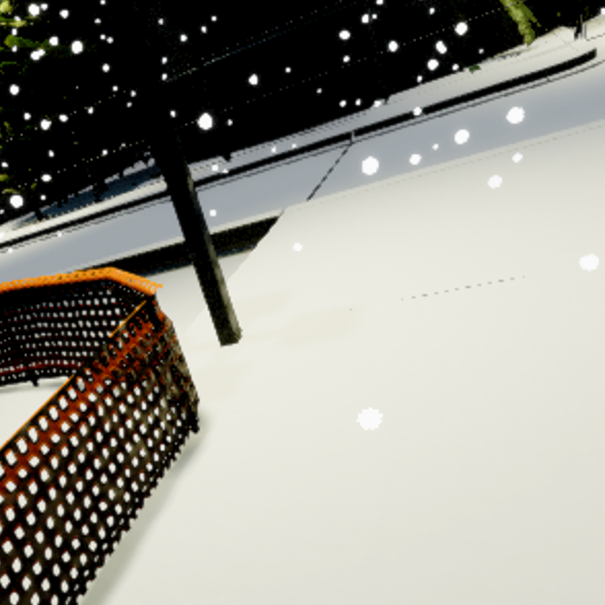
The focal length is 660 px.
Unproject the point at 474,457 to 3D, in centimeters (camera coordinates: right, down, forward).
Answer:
(91, 87, 375)

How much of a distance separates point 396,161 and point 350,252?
20.9ft

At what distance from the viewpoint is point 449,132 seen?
15.2 metres

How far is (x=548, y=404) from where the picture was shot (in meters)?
4.09

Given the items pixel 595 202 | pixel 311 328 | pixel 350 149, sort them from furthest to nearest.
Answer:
1. pixel 350 149
2. pixel 595 202
3. pixel 311 328

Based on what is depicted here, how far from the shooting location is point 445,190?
9607mm

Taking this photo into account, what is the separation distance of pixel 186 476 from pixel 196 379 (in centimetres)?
163

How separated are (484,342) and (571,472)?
1663mm

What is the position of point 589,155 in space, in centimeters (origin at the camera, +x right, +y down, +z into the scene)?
(324, -160, 906)

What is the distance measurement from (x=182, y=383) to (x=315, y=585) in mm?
2061

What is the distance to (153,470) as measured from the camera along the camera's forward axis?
4.11 meters

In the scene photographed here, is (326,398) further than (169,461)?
Yes

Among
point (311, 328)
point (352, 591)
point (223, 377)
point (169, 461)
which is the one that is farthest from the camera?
point (311, 328)

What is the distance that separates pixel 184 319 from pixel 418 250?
315 cm

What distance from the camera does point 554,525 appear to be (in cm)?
312

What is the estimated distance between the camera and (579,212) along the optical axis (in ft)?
23.5

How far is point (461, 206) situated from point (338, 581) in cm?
628

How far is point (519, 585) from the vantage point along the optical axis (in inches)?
111

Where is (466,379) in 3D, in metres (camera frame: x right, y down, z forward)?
(1.03, 0.54, 4.58)

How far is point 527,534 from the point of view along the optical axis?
3109mm

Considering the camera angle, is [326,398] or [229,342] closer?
[326,398]

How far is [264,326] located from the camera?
6.63 metres

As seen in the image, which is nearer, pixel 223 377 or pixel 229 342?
pixel 223 377
